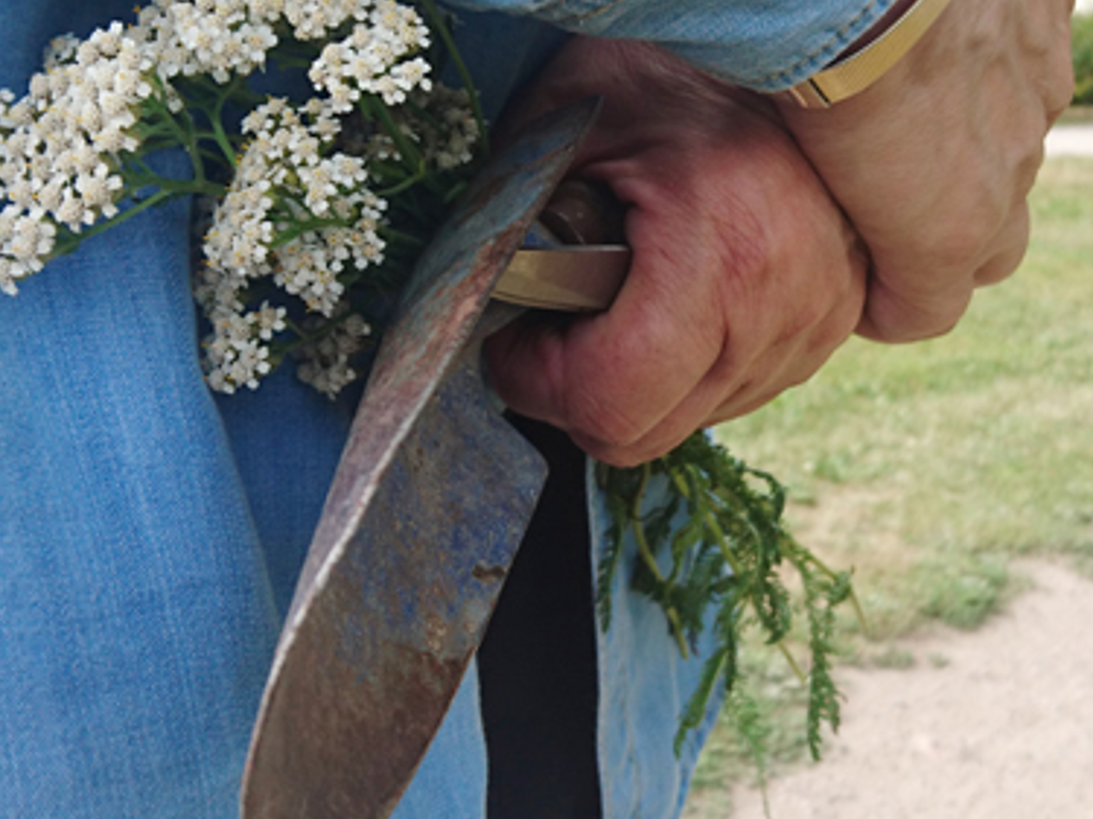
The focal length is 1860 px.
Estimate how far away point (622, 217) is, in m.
0.36
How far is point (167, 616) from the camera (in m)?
0.29
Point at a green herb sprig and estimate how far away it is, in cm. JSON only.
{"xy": [724, 581], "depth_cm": 44.2}
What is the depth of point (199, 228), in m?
0.33
